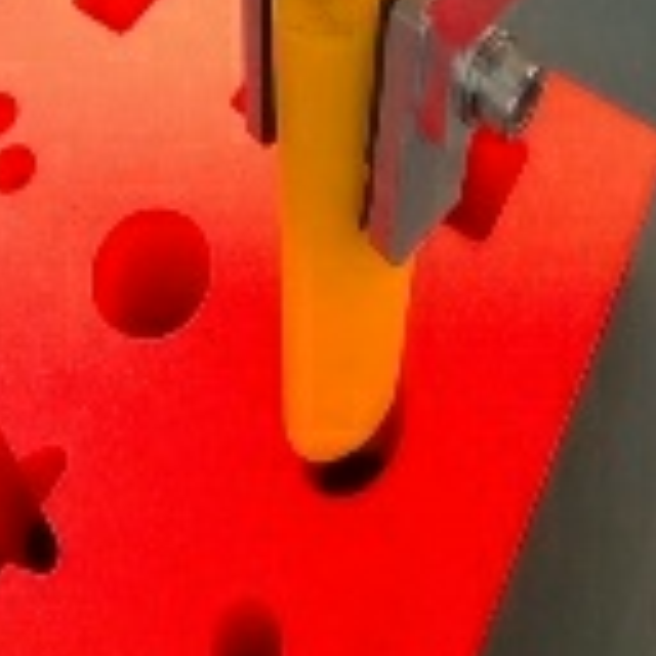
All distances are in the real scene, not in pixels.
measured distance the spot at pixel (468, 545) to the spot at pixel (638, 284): 13 centimetres
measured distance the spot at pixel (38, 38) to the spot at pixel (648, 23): 25 centimetres
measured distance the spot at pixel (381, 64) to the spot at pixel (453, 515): 11 centimetres
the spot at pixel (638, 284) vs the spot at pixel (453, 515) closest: The spot at pixel (453, 515)
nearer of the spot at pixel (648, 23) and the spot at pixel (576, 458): The spot at pixel (576, 458)
